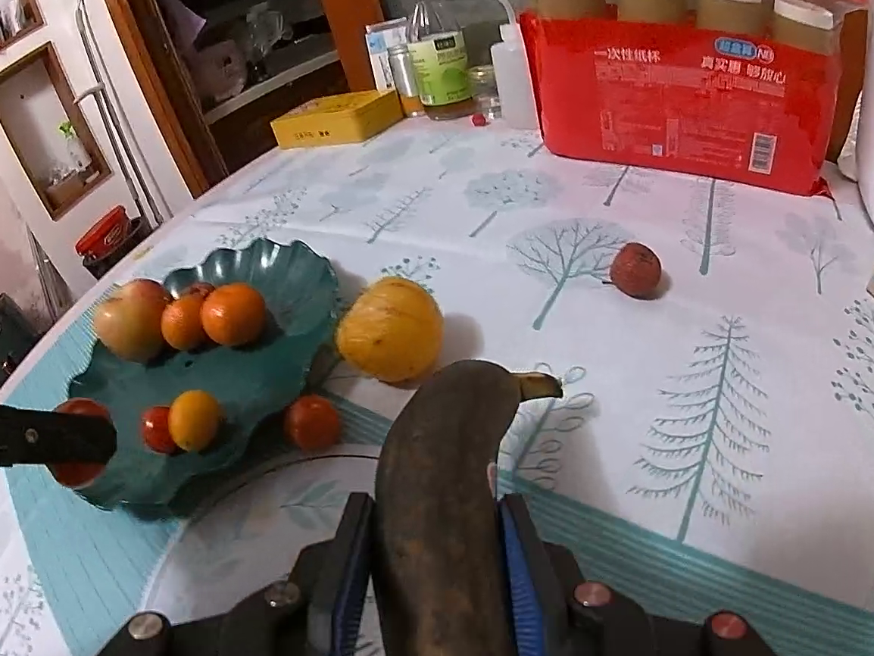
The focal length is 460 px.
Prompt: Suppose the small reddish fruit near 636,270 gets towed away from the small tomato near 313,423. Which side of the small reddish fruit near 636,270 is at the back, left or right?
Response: Left.

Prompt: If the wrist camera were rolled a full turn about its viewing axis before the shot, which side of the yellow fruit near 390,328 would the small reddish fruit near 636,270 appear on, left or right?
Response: Right.

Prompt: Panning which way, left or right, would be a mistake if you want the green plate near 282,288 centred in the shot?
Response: Right.

